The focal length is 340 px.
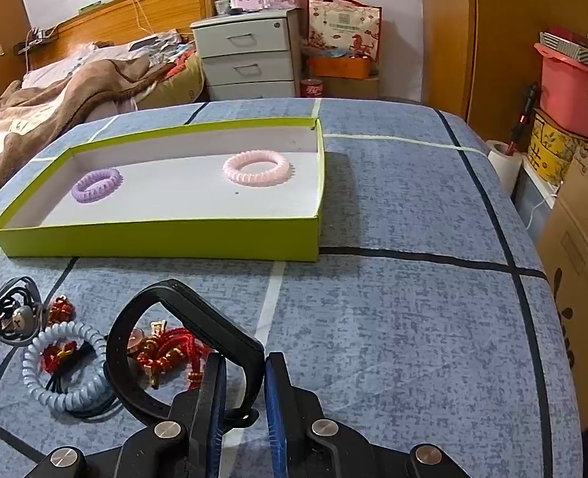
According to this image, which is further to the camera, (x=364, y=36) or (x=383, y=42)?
(x=383, y=42)

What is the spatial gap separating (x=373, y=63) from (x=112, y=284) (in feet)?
5.338

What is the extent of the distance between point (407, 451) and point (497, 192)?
229mm

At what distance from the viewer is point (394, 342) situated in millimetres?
158

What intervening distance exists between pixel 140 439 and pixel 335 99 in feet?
1.408

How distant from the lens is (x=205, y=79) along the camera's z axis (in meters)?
1.322

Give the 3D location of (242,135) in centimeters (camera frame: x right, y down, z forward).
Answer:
(-4.6, -9.8, 30.5)

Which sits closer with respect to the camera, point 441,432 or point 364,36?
point 441,432

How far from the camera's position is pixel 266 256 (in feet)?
0.660

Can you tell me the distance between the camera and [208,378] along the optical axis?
9.2cm

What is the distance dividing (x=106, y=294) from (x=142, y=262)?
0.109 ft

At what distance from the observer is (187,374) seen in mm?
147

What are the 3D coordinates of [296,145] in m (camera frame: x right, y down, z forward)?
(0.004, -0.087, 0.305)

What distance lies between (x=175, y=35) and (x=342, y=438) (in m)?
1.814

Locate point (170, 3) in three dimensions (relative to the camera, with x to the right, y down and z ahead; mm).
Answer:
(-579, -1281, 1390)

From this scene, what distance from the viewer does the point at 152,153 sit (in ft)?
1.040

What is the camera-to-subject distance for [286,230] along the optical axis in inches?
7.32

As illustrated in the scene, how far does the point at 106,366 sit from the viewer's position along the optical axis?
0.113m

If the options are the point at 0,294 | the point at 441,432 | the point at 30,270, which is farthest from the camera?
the point at 30,270

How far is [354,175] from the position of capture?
0.275 m

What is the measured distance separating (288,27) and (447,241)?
49.67 inches

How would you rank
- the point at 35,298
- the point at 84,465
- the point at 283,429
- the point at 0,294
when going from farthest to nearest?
the point at 35,298 → the point at 0,294 → the point at 283,429 → the point at 84,465

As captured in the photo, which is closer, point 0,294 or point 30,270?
point 0,294
